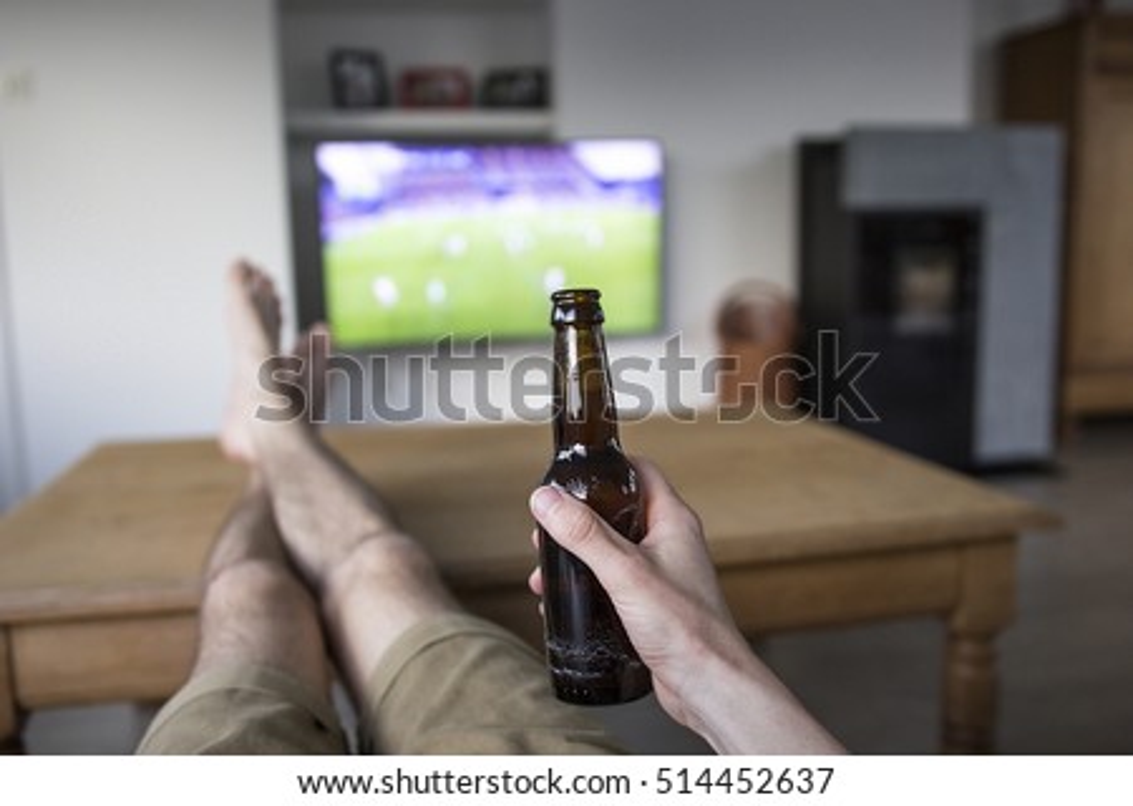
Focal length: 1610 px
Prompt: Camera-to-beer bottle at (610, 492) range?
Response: About 0.88 meters.

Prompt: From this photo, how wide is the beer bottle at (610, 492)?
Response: About 0.06 meters.

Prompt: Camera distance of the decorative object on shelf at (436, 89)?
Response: About 4.56 meters.

